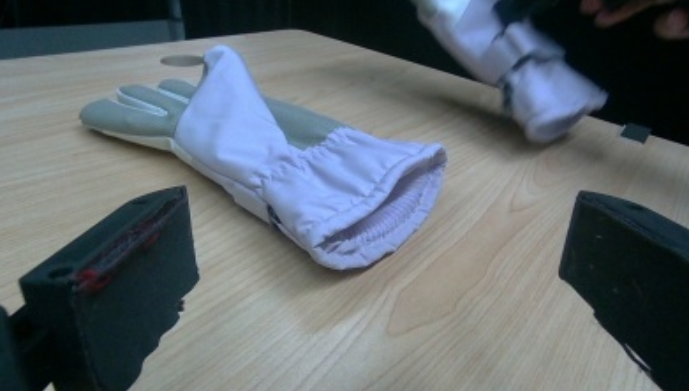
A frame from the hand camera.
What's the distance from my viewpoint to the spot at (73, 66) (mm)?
389 millimeters.

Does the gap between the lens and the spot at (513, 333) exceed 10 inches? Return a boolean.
False

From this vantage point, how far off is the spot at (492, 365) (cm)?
14.7 centimeters.

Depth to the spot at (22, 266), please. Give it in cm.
16.5 centimeters.

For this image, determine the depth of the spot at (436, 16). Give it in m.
0.324 meters.

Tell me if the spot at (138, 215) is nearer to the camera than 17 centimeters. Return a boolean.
True

